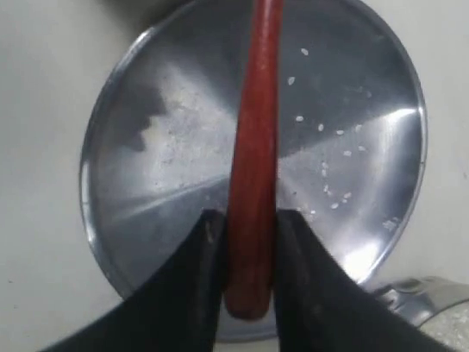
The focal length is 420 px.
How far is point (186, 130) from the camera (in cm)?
22.3
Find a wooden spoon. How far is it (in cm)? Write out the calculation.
Position in the image: (252, 198)
Opposite edges: (237, 126), (277, 129)
Apparent size = sqrt((277 - 237)**2 + (129 - 126)**2) = 40 px
Real size ~ 1.1 cm
Distance from the camera = focal length * real size / apparent size = 420 * 1.1 / 40 = 11.6 cm
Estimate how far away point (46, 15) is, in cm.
18.8
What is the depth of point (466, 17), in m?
0.286
